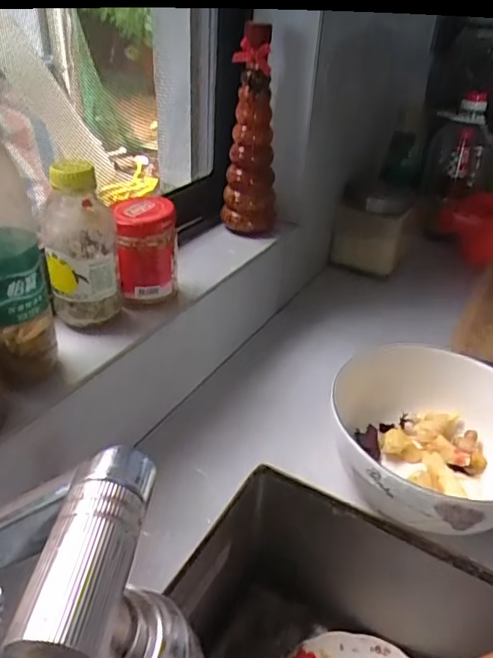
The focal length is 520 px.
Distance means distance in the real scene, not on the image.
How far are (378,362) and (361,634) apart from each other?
0.972ft

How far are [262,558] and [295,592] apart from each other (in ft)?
0.182

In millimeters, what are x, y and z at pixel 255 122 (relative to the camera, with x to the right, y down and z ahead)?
(11, -244, 615)

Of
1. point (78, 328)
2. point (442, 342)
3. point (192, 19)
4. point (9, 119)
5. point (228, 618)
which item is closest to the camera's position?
point (78, 328)

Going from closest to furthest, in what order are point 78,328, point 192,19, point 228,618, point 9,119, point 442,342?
point 78,328, point 228,618, point 192,19, point 442,342, point 9,119

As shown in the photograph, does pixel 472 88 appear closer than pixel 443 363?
No

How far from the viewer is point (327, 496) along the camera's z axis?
52.0 cm

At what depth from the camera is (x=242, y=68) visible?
0.590 m

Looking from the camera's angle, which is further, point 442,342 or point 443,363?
point 442,342

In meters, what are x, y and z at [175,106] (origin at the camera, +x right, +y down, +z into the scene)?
(-0.098, -0.307, 0.716)

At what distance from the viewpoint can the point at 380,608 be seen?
0.546m

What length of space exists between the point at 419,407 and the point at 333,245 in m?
0.344

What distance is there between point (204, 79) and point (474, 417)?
1.670 feet

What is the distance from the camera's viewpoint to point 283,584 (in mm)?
571

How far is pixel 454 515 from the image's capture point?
1.371 feet

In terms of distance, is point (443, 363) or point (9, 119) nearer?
point (443, 363)

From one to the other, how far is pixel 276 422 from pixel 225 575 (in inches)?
6.97

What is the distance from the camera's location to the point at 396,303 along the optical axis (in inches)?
38.23

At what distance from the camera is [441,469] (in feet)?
1.670

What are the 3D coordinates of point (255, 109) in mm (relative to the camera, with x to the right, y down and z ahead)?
(11, -254, 600)

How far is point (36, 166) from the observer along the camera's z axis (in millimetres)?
2579

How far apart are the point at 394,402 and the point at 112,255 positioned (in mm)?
336

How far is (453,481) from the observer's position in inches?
19.50
